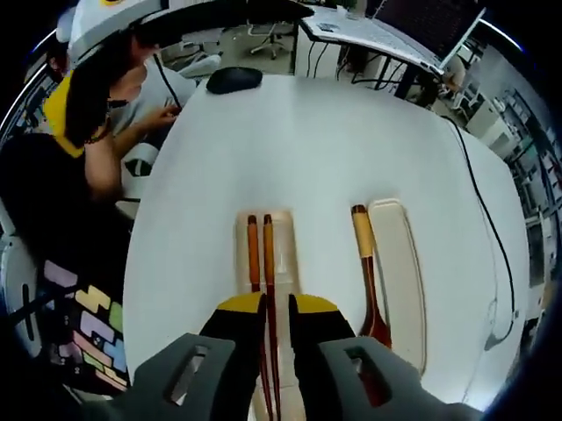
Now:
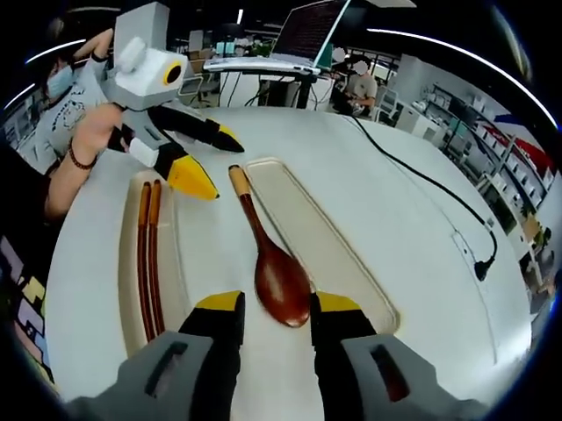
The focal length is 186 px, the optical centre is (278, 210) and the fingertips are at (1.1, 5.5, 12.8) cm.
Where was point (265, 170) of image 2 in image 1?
[386, 215]
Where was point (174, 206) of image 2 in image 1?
[295, 256]
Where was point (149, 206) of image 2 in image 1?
[260, 250]
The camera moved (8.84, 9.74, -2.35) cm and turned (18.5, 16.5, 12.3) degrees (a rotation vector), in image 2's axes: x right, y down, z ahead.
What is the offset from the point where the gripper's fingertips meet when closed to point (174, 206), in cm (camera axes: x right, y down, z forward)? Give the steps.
Same point in image 1: (295, 256)
Lens distortion: noticeable, but triangulation still works here
Without the rotation = (295, 256) rotated by (-18.5, -16.5, -12.3) degrees = (258, 329)
Shift in y = 329 - 206 = 123 px
Pixels from centre = 329 - 210 = 119 px
Depth = (focal length * move down - pixels from centre * move ahead) / shift = (186 * 9.74 - 119 * (-2.35)) / 123 = (1811.64 - (-279.65)) / 123 = 2091.29 / 123 = 17.0 cm
Right of the camera: about -10.7 cm
Down from the camera: about -0.4 cm
From the fingertips = (right, down, depth) - fingertips = (-10.7, -0.4, 17.0) - (1.1, 5.5, 12.8) = (-11.8, -5.9, 4.2) cm
Would the fingertips close on that exact spot? no
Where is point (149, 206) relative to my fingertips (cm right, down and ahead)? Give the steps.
Same point in image 1: (260, 250)
Lens distortion: noticeable, but triangulation still works here
Without the rotation = (260, 250) rotated by (-18.5, -16.5, -12.3) degrees = (214, 336)
Shift in y = 336 - 206 = 130 px
Pixels from centre = 336 - 210 = 126 px
Depth = (focal length * move down - pixels from centre * move ahead) / shift = (186 * 9.74 - 126 * (-2.35)) / 130 = (1811.64 - (-296.1)) / 130 = 2107.74 / 130 = 16.2 cm
Right of the camera: about -13.6 cm
Down from the camera: about -0.4 cm
From the fingertips = (right, down, depth) - fingertips = (-13.6, -0.4, 16.2) - (1.1, 5.5, 12.8) = (-14.7, -5.9, 3.4) cm
Would the fingertips close on that exact spot? no
